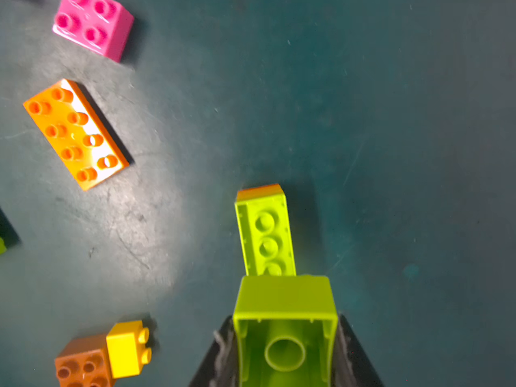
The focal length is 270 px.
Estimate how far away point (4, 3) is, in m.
0.182
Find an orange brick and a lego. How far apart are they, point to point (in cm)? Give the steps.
Orange brick: pixel (83, 372), depth ≈ 19.2 cm
Lego: pixel (59, 108), depth ≈ 18.4 cm
Difference across the image ≈ 17.1 cm
Depth difference = 19.2 − 18.4 = 0.8 cm
Distance = √(difference across the image² + depth difference²) = √(17.1² + 0.8²) = 17.1 cm
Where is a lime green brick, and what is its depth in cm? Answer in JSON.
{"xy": [286, 318], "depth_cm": 8.6}
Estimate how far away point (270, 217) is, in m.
0.178
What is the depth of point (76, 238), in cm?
20.4
